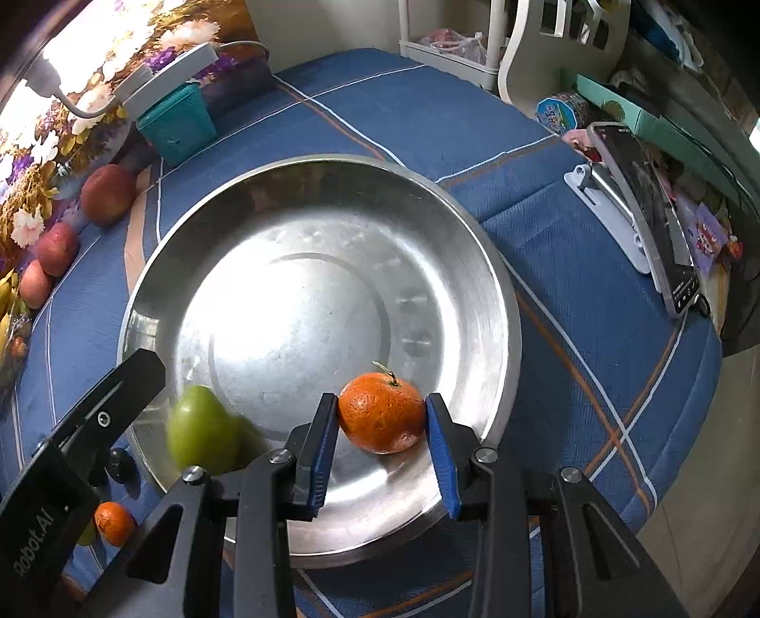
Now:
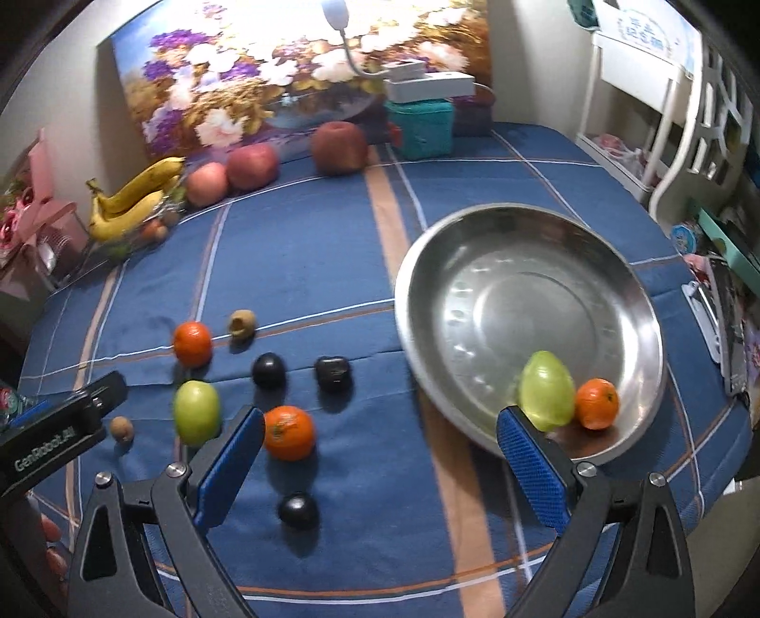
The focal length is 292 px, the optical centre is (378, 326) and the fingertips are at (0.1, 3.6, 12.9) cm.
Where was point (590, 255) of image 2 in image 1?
[365, 192]
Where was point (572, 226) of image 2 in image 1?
[323, 165]
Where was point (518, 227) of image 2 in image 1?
[258, 202]
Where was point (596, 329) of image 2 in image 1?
[387, 305]
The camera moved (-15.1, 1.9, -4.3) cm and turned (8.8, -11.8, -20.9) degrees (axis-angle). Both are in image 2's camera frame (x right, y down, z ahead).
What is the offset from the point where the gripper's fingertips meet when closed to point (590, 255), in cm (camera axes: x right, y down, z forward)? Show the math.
Same point in image 1: (365, 192)
Lens distortion: too large to triangulate
Depth ≈ 22.1 cm
Right of the camera ≈ 20.4 cm
Down from the camera ≈ -6.9 cm
From the fingertips = (right, down, depth) - fingertips = (20.4, -6.9, 22.1) - (0.1, 3.6, 12.9) = (20.3, -10.5, 9.2) cm
Between the fingers? no
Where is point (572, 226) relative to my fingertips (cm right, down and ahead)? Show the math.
Same point in image 1: (323, 165)
Lens distortion: too large to triangulate
Depth ≈ 22.3 cm
Right of the camera ≈ 18.7 cm
Down from the camera ≈ -9.6 cm
From the fingertips = (right, down, depth) - fingertips = (18.7, -9.6, 22.3) - (0.1, 3.6, 12.9) = (18.6, -13.2, 9.4) cm
Between the fingers? no
